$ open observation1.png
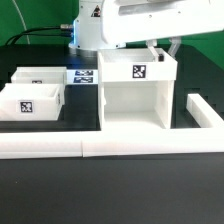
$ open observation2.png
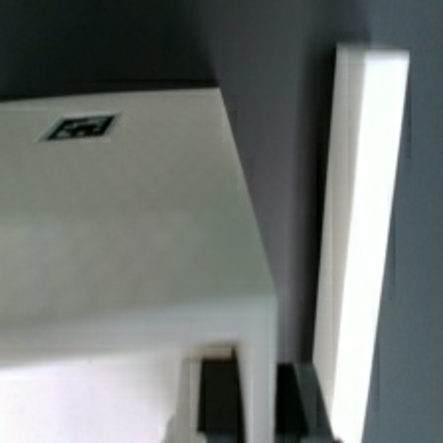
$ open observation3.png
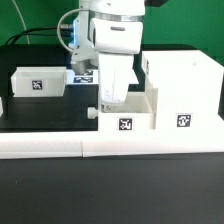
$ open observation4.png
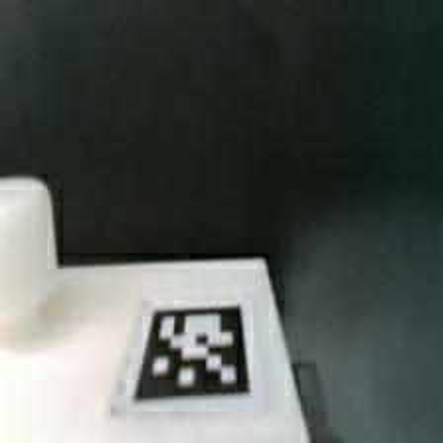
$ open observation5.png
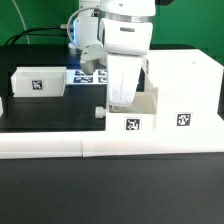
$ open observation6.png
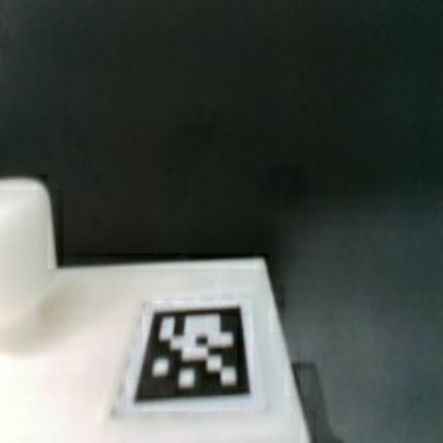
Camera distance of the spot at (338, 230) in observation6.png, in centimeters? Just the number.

9.7

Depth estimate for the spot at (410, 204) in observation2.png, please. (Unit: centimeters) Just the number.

18.6

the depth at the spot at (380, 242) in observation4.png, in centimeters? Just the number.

9.7

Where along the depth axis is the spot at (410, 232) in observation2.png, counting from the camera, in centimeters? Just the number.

19.0

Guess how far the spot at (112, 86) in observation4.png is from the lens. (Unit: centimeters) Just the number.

8.9

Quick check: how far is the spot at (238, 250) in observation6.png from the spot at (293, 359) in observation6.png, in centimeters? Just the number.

2.8

